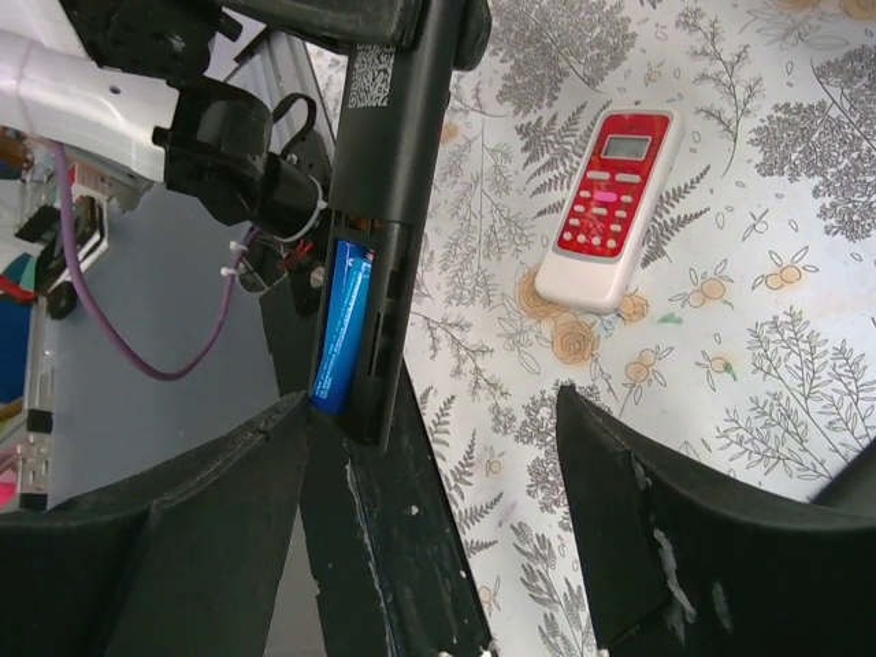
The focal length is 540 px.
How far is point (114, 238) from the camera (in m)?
0.72
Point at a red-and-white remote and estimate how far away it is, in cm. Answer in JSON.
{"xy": [609, 205], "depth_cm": 32.1}
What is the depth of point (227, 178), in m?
0.39
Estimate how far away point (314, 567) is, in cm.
38.3
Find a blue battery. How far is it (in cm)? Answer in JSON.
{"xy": [342, 322], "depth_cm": 13.9}
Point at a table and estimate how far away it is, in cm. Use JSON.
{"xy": [767, 342], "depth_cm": 27.1}
